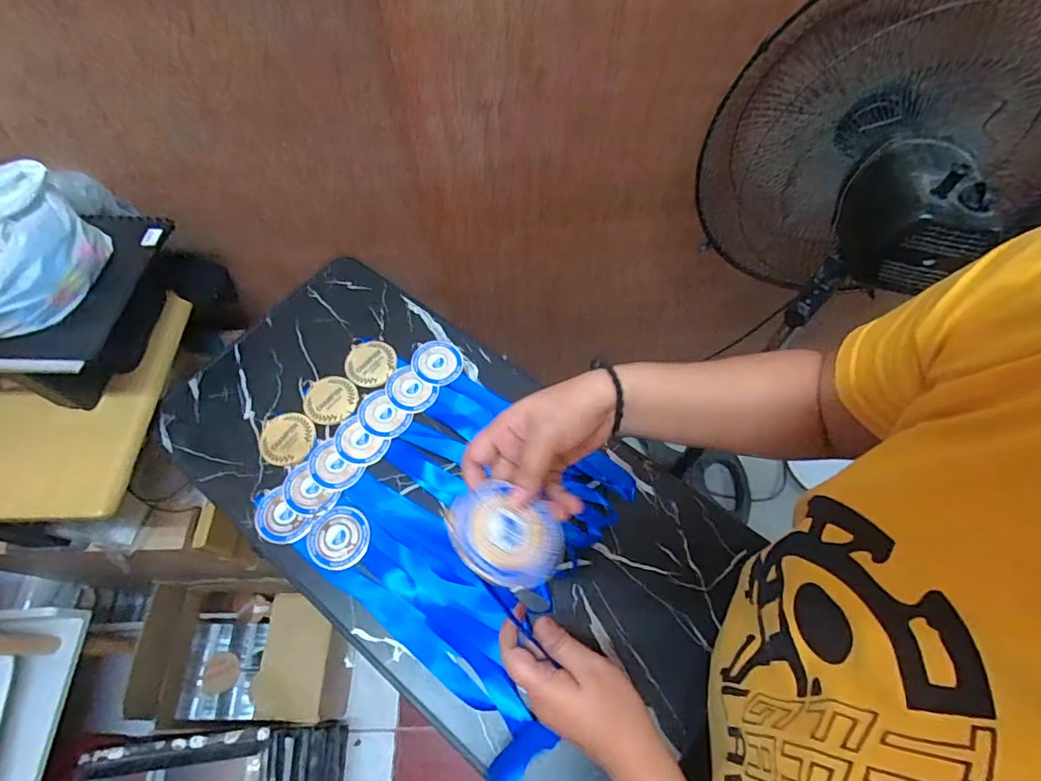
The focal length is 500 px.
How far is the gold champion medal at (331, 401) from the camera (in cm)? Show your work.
Opposite edges: (302, 400), (359, 400)
Real size ~ 7.9 cm
Apparent size = 359 - 302 = 57 px
Depth = focal length * real size / apparent size = 500 * 7.9 / 57 = 69.3 cm
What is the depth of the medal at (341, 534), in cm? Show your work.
Opposite edges: (305, 538), (370, 538)
Real size ~ 7.8 cm
Apparent size = 370 - 305 = 65 px
Depth = focal length * real size / apparent size = 500 * 7.8 / 65 = 60.0 cm
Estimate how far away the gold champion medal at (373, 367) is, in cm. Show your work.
Opposite edges: (344, 364), (397, 364)
Real size ~ 7.7 cm
Apparent size = 397 - 344 = 53 px
Depth = focal length * real size / apparent size = 500 * 7.7 / 53 = 72.6 cm
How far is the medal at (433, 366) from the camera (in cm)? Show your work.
Opposite edges: (410, 363), (463, 363)
Real size ~ 7.6 cm
Apparent size = 463 - 410 = 53 px
Depth = focal length * real size / apparent size = 500 * 7.6 / 53 = 71.7 cm
